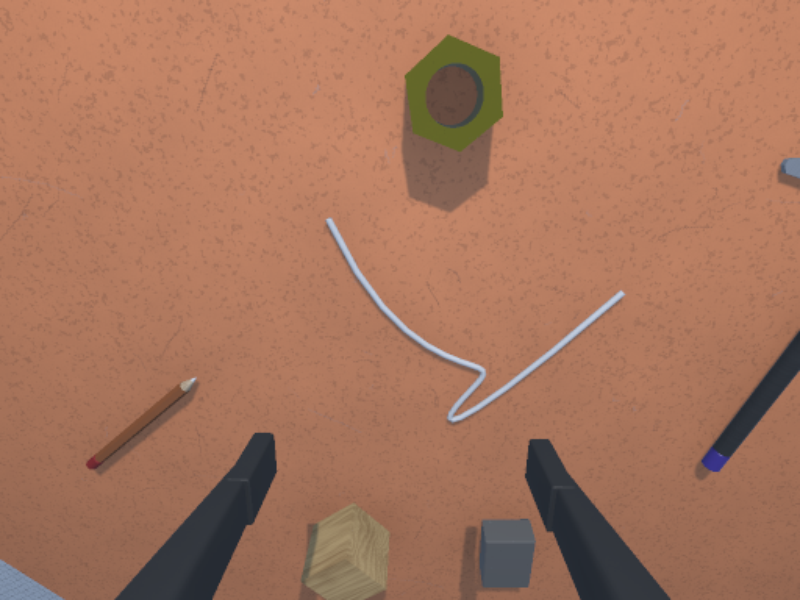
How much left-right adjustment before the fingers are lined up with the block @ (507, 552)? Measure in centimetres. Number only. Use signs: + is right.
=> 7.6
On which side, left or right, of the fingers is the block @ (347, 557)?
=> left
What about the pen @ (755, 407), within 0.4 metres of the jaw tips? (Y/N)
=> Y
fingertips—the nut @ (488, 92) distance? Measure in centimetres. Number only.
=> 15.1
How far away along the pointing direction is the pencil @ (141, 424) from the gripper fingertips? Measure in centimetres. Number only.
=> 10.0
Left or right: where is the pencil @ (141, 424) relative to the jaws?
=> left
